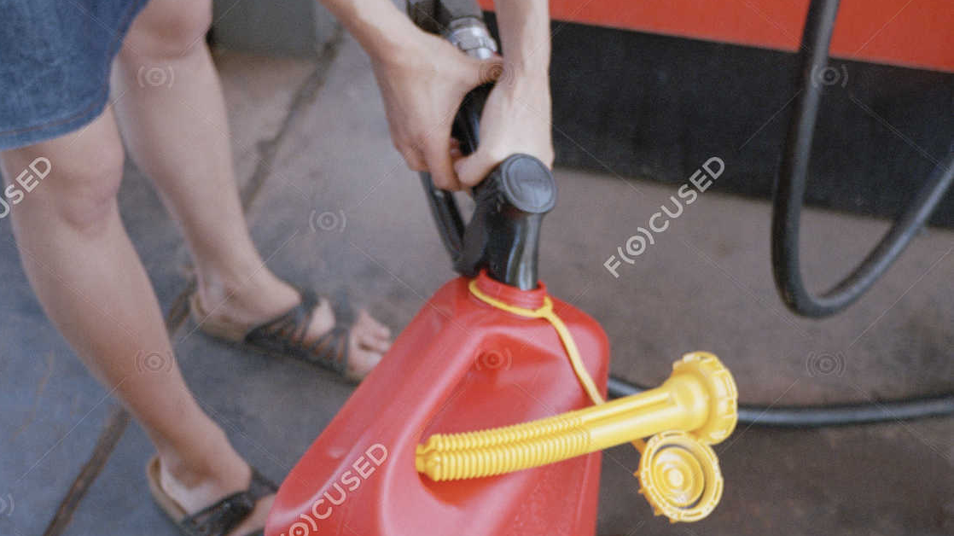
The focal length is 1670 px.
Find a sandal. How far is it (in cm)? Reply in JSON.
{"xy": [290, 334], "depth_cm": 175.9}
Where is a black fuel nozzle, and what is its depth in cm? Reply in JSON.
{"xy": [510, 178], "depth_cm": 111.7}
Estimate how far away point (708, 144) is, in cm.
191.3
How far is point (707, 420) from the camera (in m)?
1.12
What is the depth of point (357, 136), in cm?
204.6
